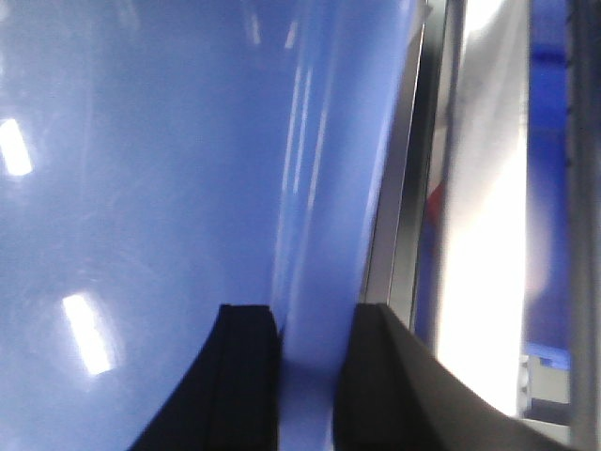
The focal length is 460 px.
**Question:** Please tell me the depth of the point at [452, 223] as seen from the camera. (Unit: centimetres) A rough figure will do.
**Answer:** 20 centimetres

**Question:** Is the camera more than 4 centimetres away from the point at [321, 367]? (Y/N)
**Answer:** Y

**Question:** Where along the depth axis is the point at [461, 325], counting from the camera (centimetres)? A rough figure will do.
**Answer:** 19 centimetres

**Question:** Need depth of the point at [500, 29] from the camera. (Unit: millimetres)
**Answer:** 227 millimetres

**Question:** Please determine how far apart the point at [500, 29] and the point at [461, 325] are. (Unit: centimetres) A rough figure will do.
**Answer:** 14 centimetres

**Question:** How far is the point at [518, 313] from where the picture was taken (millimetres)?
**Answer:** 187 millimetres

